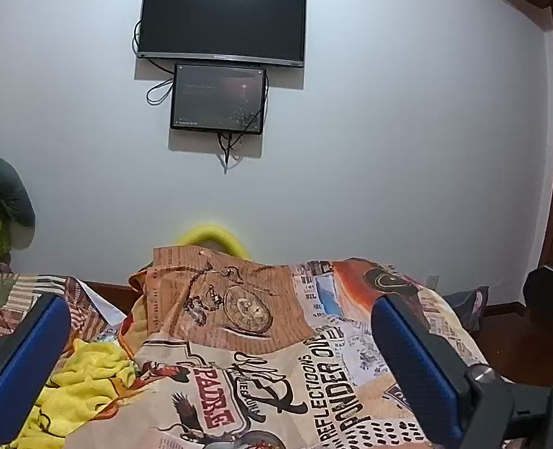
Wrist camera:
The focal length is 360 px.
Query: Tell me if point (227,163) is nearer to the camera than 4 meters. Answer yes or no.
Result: yes
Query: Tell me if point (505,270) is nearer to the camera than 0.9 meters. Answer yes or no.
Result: no
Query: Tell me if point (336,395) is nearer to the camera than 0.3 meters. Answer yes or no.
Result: no
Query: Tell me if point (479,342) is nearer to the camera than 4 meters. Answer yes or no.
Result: yes
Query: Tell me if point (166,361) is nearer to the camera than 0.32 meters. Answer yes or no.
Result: no
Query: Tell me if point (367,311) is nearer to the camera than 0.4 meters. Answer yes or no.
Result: no
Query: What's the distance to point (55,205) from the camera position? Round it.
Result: 1.5 meters
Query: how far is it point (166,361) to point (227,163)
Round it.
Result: 1.1 meters
